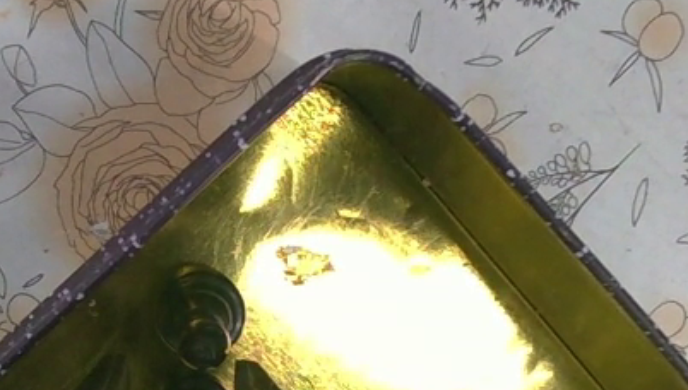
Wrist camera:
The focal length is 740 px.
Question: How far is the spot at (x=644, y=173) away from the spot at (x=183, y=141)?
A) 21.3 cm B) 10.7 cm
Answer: B) 10.7 cm

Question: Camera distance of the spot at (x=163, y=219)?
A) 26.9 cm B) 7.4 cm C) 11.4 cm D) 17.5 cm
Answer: C) 11.4 cm

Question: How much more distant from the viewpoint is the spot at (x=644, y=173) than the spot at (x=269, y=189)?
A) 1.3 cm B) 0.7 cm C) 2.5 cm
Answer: C) 2.5 cm

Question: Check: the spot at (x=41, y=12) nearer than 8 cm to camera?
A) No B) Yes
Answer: A) No

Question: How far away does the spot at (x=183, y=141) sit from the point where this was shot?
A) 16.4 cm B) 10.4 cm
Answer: A) 16.4 cm

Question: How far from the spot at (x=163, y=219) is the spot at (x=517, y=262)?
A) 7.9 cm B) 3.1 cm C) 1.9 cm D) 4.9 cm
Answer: A) 7.9 cm

